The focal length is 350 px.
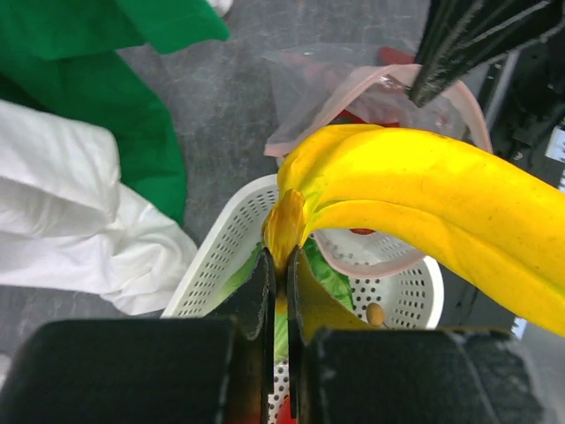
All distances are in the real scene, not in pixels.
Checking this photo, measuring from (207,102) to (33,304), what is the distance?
0.342 metres

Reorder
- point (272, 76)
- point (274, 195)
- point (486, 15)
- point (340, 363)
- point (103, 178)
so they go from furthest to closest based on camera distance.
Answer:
point (272, 76)
point (274, 195)
point (103, 178)
point (486, 15)
point (340, 363)

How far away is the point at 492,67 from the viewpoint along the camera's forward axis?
45.6cm

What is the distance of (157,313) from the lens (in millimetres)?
428

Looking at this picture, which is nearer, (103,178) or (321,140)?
(321,140)

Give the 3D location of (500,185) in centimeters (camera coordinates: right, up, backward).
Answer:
(9.9, 1.3, -16.0)

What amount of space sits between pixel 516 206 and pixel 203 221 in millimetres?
355

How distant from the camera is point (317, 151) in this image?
0.601 feet

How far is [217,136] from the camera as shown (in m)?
0.455

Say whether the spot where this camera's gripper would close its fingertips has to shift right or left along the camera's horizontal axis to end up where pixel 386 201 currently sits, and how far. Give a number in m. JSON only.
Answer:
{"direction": "right", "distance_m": 0.056}

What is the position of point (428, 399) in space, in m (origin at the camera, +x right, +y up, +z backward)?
(0.012, -0.016, -0.030)

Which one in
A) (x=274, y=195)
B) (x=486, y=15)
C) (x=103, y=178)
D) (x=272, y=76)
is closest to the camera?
(x=486, y=15)

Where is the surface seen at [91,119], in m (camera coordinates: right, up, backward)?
(-0.196, 0.094, -0.342)

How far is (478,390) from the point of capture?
0.099 feet

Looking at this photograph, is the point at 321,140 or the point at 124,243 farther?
the point at 124,243

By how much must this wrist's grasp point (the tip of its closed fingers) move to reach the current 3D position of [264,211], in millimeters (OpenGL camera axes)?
(-25, 21, -257)

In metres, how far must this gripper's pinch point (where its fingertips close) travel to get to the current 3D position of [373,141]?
0.075

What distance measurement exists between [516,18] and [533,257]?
11.7 centimetres

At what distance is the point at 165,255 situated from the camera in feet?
1.259

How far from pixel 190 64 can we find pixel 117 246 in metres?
0.260

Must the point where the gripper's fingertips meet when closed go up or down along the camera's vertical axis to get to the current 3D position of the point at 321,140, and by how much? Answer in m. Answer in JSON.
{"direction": "up", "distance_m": 0.058}

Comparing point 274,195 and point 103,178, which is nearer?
point 103,178

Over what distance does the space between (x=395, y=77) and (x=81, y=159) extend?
7.50 inches

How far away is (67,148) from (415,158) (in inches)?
7.60

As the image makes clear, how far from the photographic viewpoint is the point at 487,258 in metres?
0.178

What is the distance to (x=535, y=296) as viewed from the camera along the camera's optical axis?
16.8 centimetres

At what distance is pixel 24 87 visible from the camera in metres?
0.259
